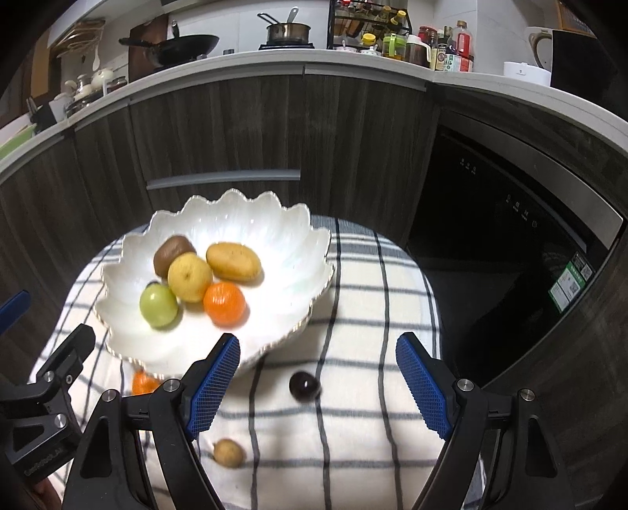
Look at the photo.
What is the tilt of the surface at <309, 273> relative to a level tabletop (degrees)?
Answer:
55
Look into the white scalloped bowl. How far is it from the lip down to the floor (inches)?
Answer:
2.4
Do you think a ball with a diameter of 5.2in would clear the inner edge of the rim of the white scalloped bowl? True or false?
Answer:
true
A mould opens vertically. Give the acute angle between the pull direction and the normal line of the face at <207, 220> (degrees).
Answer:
48
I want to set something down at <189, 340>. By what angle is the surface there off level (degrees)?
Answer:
2
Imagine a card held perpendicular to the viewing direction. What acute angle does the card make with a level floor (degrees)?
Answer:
50
